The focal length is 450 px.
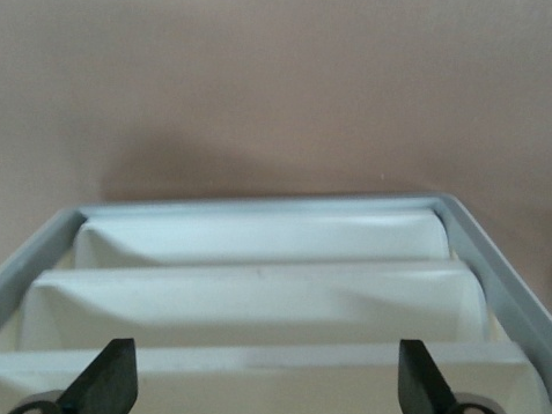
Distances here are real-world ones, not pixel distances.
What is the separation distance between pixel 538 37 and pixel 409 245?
157 mm

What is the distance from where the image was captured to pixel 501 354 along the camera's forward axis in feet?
0.615

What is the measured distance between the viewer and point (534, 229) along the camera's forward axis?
326 millimetres

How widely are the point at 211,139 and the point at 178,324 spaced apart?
12.7 cm

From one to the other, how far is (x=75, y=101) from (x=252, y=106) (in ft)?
0.403

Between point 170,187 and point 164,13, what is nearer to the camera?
point 164,13

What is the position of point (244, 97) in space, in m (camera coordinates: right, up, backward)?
(-0.021, 0.074, -0.302)

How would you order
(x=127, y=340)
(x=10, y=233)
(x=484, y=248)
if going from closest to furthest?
(x=127, y=340) < (x=484, y=248) < (x=10, y=233)

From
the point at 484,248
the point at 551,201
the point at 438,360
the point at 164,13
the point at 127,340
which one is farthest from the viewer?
the point at 551,201

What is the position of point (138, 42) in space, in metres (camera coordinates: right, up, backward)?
(-0.089, 0.107, -0.292)

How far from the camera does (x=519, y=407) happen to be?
0.602ft

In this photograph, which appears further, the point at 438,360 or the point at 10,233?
the point at 10,233

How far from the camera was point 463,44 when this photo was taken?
0.903 ft

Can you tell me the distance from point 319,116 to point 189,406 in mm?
194

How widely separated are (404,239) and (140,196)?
196 mm

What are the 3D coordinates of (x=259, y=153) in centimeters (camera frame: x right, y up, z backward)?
(-1.1, 3.8, -31.8)

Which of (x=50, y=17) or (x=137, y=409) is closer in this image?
(x=137, y=409)

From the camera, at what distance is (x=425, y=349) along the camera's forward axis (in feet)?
0.455

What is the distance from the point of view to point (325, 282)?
0.253 meters

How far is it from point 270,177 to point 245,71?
77mm

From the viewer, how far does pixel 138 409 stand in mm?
201

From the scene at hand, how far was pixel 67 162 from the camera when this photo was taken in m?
0.334

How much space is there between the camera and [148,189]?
33.8 centimetres
